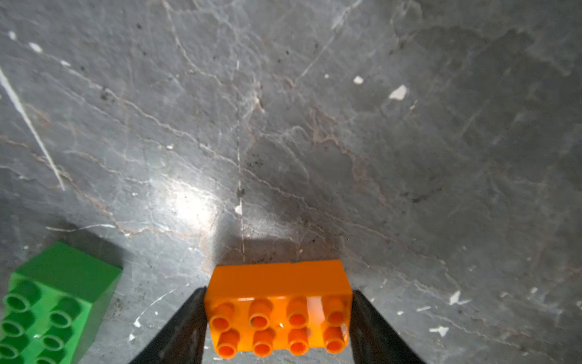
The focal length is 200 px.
**Give the 3D distance separating the spot at 234,111 and the orange brick at 279,310. Round it. Reply in plain English.**
About 8 cm apart.

**What is the distance between the camera and the spot at 69,29? Round it. Reply in plain English.**
7 cm, roughly.

**Compute the depth of the orange brick at 279,310 in camera coordinates. Round it. Reply in plain English.**
Approximately 9 cm.

**Give me the depth of the spot at 234,111. Round it. Reply in plain English.**
Estimated at 8 cm.

